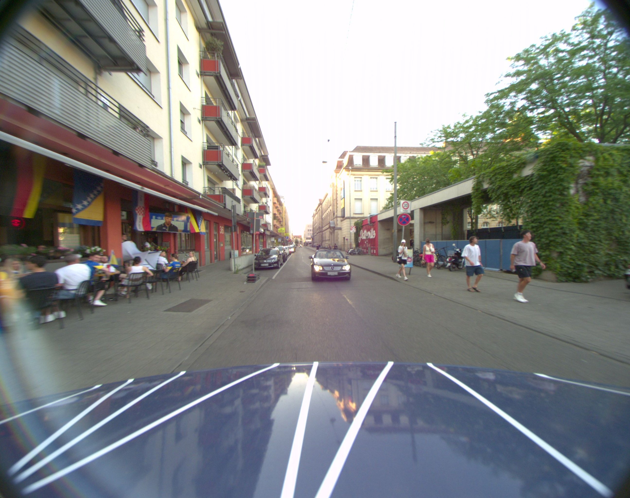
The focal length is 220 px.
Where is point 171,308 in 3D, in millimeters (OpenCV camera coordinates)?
(-3917, 1556, 6010)

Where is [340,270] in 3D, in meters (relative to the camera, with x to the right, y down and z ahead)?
(1.06, 0.84, 9.69)

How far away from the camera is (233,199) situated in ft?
51.7

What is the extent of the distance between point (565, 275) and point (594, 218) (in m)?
2.19

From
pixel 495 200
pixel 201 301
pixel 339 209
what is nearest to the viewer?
pixel 201 301

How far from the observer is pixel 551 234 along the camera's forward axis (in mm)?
8071

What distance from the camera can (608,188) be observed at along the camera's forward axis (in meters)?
8.01

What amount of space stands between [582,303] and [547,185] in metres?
4.53

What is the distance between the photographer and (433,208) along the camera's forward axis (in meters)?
17.8

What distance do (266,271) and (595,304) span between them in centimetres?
1414

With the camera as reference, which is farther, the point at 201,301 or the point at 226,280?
the point at 226,280

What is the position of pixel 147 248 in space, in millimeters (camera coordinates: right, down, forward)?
(-7739, -158, 10159)

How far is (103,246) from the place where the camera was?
23.5 feet

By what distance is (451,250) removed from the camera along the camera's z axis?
45.3 feet

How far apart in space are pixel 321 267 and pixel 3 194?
8.45m

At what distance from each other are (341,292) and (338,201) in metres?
46.3

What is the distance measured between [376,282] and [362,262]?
960 centimetres

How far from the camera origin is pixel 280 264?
52.4ft

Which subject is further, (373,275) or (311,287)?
(373,275)

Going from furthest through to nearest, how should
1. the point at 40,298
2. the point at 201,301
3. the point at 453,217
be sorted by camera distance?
the point at 453,217
the point at 201,301
the point at 40,298

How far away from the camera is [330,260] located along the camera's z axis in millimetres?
10627

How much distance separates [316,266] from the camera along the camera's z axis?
960 centimetres
